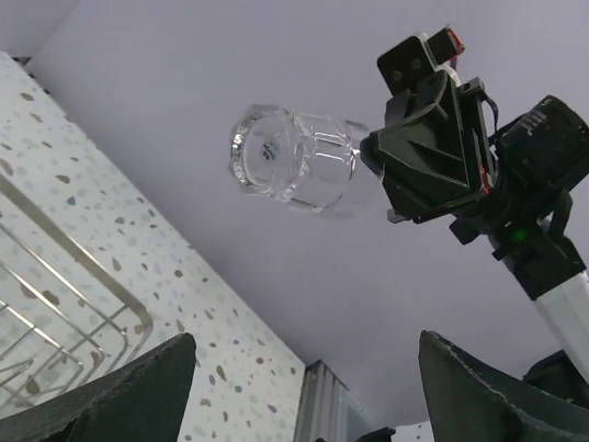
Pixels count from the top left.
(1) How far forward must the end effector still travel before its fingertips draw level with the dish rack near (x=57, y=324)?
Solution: 7 inches
